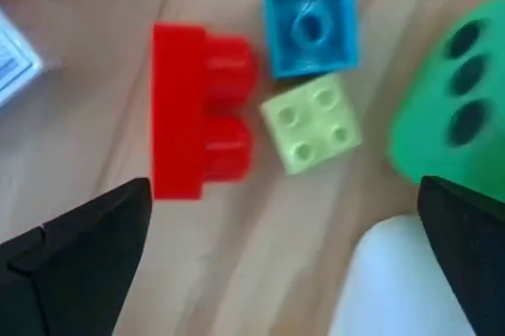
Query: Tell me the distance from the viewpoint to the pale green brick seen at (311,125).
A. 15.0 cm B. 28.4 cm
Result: A.
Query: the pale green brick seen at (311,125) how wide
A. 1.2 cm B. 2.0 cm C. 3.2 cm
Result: C.
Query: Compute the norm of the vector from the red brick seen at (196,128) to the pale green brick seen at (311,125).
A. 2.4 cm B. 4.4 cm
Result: B.
